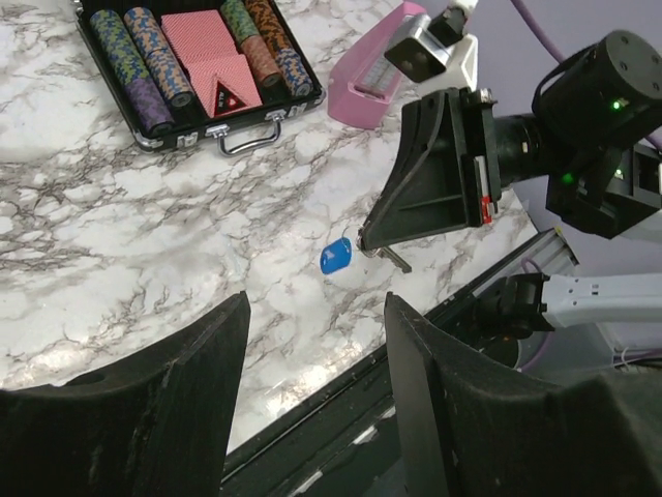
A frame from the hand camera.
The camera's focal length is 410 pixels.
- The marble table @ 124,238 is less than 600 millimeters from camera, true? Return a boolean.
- true
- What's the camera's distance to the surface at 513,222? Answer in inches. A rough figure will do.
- 32 inches
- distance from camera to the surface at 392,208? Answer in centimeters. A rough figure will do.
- 29 centimeters
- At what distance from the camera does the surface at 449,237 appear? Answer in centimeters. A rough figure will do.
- 73 centimeters
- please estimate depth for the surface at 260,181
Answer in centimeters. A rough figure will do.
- 60 centimeters
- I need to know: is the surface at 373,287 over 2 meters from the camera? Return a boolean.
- false
